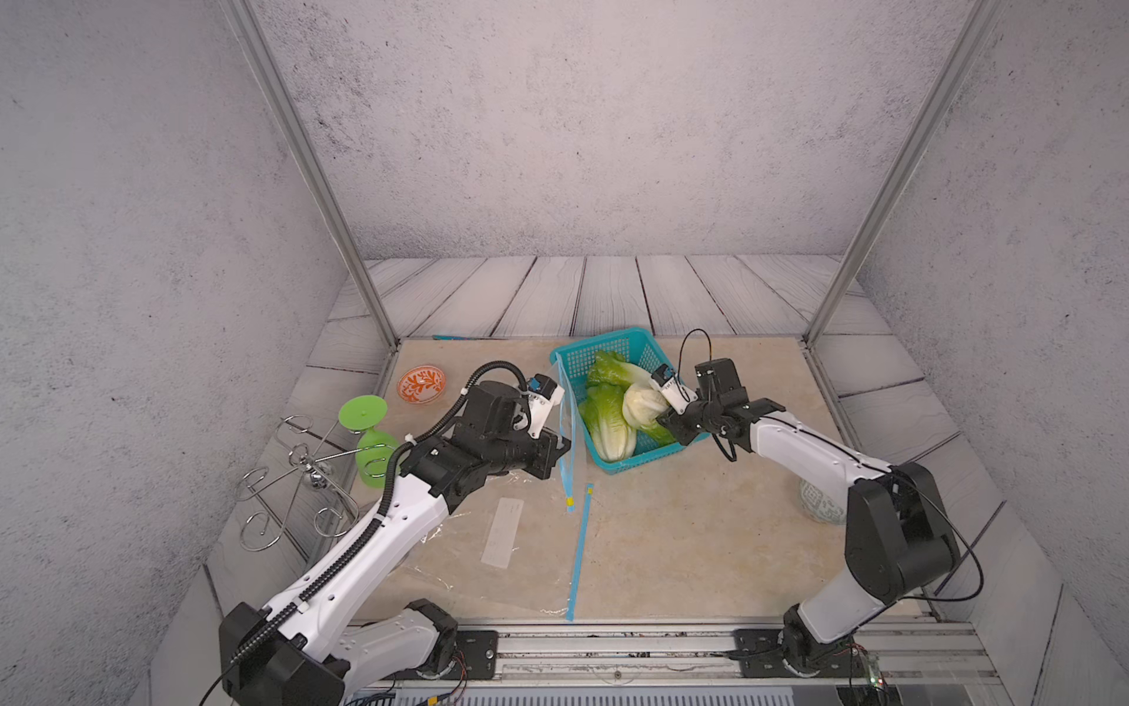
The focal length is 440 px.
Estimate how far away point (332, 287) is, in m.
1.004
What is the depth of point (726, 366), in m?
0.716
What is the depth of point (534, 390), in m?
0.662
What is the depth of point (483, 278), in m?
1.132
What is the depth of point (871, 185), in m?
0.944
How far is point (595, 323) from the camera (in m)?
1.233
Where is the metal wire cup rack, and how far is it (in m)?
(310, 461), 0.647 m
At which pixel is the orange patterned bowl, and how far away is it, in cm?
(419, 384), 110.0 cm
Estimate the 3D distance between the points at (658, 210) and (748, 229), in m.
0.220
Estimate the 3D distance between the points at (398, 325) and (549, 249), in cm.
49.4
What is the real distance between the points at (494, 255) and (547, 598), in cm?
76.3
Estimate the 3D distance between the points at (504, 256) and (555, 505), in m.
0.595
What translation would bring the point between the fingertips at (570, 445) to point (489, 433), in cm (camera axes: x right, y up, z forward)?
-10.2, 4.4, -16.8
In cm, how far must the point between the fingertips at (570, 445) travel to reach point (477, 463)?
22.7
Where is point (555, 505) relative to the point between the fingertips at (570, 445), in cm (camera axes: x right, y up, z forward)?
-3.4, -15.3, 18.0
